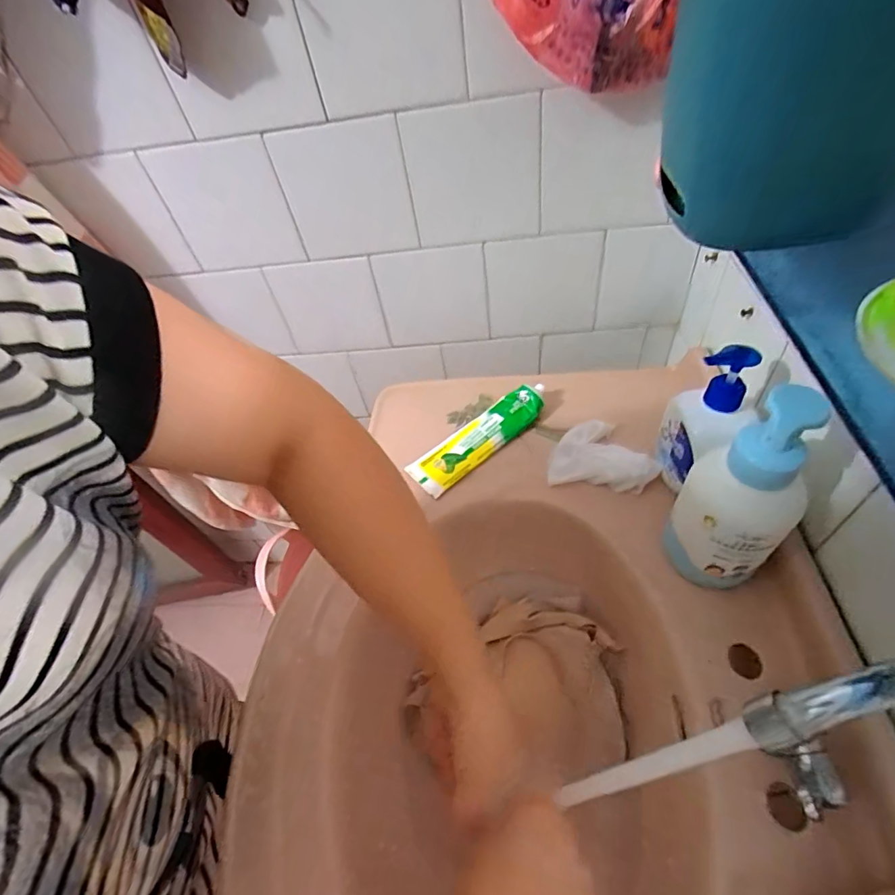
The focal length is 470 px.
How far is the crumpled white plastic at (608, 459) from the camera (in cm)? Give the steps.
Edge pixels: (548, 459), (660, 469)
Real span ~ 12.5 cm
Span in pixels = sqrt((660 - 548)**2 + (469 - 459)**2) = 112 px
Depth = focal length * real span / span in pixels = 470 * 12.5 / 112 = 52.5 cm
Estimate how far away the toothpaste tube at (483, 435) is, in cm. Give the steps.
Edge pixels: (413, 481), (543, 387)
Real span ~ 19.3 cm
Span in pixels = sqrt((543 - 413)**2 + (481 - 387)**2) = 160 px
Depth = focal length * real span / span in pixels = 470 * 19.3 / 160 = 56.7 cm
